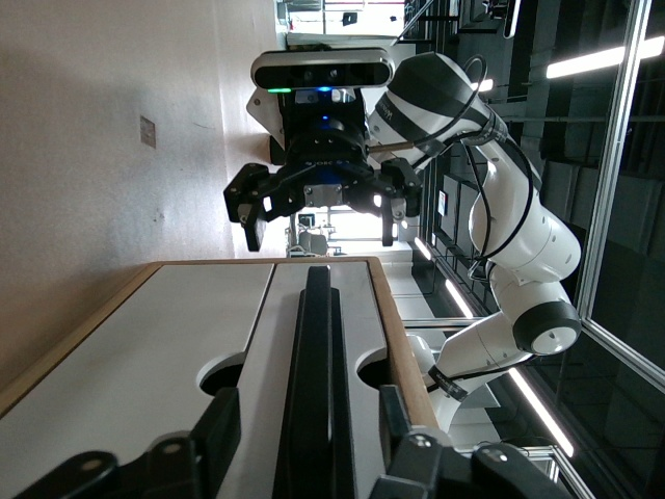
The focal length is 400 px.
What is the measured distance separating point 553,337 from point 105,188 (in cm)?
59.8

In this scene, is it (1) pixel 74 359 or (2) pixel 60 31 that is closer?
(1) pixel 74 359

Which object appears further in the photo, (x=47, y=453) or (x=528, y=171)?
(x=528, y=171)

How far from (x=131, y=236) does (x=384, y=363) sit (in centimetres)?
23.1

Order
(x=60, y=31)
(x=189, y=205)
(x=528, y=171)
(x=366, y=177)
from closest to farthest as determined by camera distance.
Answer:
(x=60, y=31) < (x=366, y=177) < (x=189, y=205) < (x=528, y=171)

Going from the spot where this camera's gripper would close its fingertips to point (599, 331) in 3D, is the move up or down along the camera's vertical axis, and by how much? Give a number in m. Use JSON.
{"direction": "down", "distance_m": 0.218}

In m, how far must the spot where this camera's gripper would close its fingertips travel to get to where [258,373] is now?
0.06

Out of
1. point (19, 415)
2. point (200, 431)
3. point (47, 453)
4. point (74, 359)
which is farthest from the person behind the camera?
point (74, 359)

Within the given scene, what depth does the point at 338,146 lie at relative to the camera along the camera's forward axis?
1.132 ft

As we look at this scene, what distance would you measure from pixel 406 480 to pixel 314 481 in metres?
0.05

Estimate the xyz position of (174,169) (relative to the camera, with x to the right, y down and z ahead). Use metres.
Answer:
(-0.170, -0.088, 0.422)

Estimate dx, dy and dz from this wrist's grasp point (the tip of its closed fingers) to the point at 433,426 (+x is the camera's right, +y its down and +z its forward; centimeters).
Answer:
(5.2, 1.2, 0.7)

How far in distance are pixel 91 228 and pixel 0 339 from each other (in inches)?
3.84

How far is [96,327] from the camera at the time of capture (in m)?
0.26

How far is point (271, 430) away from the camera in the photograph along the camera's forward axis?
0.17 metres

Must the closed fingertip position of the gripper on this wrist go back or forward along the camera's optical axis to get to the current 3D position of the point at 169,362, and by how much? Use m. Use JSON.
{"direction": "forward", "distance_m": 0.058}

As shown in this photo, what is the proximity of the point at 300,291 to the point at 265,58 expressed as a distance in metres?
0.19

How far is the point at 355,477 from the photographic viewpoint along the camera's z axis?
0.478ft

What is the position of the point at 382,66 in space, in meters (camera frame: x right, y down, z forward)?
(0.037, -0.149, 0.318)

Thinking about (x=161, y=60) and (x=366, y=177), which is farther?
(x=161, y=60)

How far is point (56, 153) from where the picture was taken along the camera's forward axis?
239 mm

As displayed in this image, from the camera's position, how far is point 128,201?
0.33 meters

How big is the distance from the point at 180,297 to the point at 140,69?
8.24 inches

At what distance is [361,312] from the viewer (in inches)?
10.71

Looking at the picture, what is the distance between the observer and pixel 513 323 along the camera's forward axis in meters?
0.63

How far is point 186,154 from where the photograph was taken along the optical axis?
459 millimetres

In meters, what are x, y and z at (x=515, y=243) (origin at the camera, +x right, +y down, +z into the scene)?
(0.257, -0.014, 0.572)
